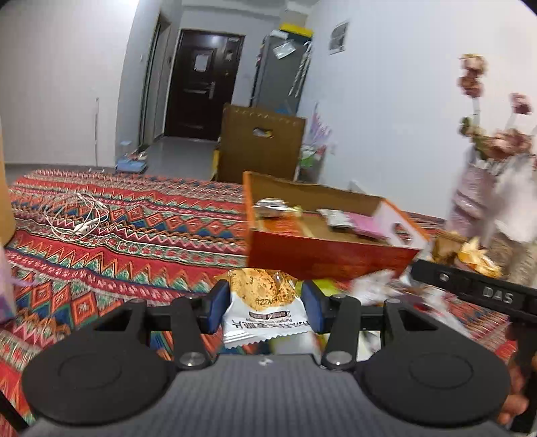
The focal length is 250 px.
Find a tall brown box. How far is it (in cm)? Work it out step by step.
Pixel: (260, 142)
Edges: (221, 142), (299, 152)
Size in the image = sqrt((299 - 221)^2 + (152 - 142)^2) = 79 px
Physical size: about 36.5 cm
Distance = focal length * physical size / size in the image = 250 * 36.5 / 79 = 115.5 cm
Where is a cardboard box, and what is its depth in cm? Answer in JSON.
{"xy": [327, 254], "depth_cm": 30.7}
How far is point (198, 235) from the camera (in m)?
0.374
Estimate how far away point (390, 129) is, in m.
1.173
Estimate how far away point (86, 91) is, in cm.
178.8
